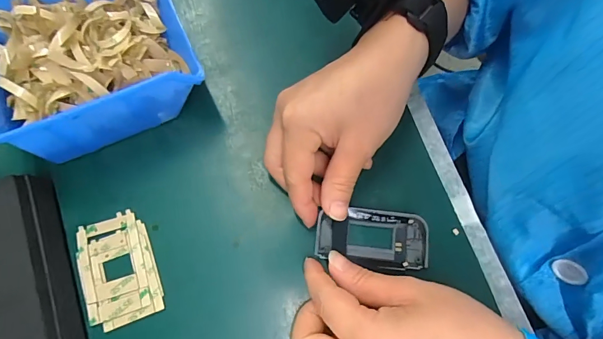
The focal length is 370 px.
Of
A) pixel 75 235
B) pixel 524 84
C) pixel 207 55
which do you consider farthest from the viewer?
pixel 207 55

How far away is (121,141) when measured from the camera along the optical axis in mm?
276

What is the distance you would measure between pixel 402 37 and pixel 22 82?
0.797ft

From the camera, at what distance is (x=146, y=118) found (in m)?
0.265

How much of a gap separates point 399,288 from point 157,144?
7.87 inches

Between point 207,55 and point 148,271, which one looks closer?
point 148,271

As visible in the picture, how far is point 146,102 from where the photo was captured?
9.63 inches

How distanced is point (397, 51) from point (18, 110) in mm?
239

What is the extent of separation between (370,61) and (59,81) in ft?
0.652

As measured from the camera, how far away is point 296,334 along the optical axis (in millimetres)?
221

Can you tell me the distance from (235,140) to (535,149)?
0.653ft

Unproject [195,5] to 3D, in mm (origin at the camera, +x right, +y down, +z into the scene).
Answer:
(-89, -138, 313)

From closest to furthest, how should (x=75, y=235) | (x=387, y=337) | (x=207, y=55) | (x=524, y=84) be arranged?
(x=387, y=337) → (x=524, y=84) → (x=75, y=235) → (x=207, y=55)

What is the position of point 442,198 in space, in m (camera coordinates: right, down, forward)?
(0.103, 0.021, 0.271)

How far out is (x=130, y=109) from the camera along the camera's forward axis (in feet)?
0.801

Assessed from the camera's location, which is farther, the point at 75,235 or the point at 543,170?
the point at 75,235

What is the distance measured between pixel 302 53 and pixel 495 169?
0.171 m

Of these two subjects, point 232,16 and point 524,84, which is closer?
point 524,84

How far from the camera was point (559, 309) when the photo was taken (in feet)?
0.856

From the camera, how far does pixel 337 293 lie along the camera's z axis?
21.1 centimetres

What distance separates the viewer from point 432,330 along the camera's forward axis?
0.183 m

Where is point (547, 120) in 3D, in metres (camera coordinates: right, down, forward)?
(0.140, -0.028, 0.211)

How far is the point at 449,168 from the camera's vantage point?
277mm
